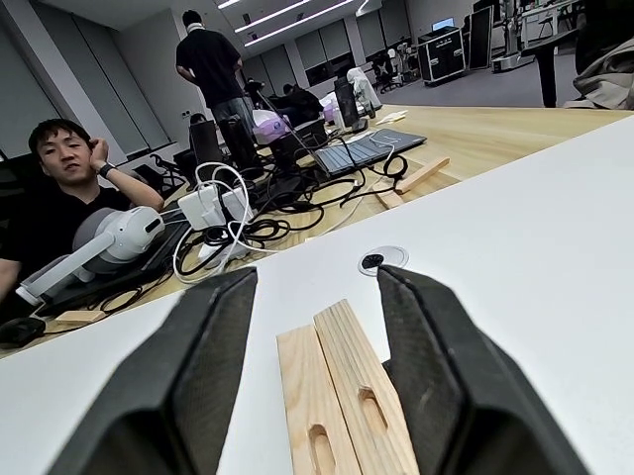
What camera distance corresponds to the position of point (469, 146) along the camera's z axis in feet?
1.906

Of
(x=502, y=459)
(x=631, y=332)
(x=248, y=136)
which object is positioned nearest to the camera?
(x=502, y=459)

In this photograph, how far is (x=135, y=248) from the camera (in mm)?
581

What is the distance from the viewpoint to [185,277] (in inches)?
20.67

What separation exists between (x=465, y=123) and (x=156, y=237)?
2.570ft

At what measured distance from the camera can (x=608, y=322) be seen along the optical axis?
0.195m

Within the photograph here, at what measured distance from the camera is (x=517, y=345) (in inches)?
8.03

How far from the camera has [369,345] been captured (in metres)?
0.225

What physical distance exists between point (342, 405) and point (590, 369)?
148 mm

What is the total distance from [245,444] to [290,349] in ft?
0.239

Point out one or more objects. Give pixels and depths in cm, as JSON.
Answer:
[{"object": "legs", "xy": [354, 386], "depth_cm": 20.2}]

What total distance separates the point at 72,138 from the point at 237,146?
0.557 meters

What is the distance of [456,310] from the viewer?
0.068 meters

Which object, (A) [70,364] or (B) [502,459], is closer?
(B) [502,459]

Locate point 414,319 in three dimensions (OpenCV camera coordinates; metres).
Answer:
(0.023, 0.015, 0.070)

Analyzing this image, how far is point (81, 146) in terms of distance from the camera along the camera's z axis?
41.40 inches

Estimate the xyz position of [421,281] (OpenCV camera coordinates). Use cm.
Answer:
(2.8, 0.7, 7.9)

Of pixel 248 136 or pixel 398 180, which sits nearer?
pixel 398 180
